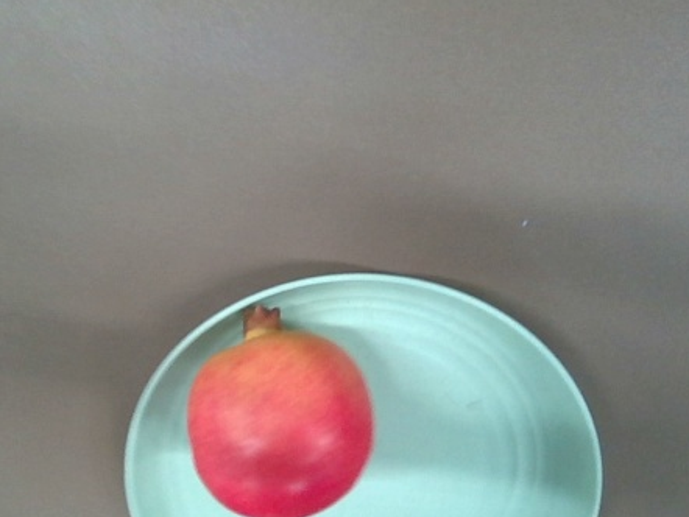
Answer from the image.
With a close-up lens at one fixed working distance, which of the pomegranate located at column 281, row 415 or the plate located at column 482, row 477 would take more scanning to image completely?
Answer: the plate
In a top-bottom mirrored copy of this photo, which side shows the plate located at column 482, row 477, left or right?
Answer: right
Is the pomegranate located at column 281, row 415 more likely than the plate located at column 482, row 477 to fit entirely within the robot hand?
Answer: yes
